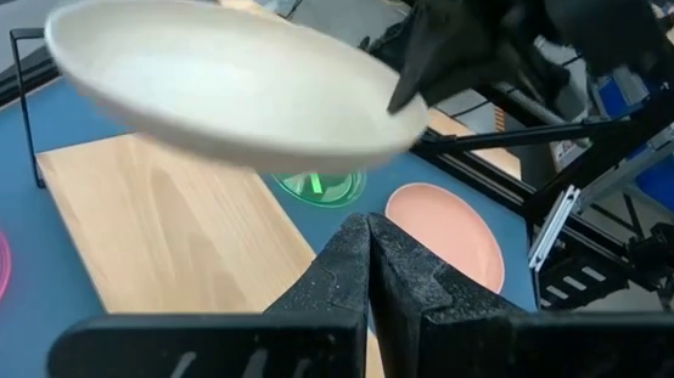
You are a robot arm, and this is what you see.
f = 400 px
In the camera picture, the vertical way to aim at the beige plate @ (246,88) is up.
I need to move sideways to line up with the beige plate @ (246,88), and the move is 60 mm to the left.
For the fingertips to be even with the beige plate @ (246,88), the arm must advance 125 mm.
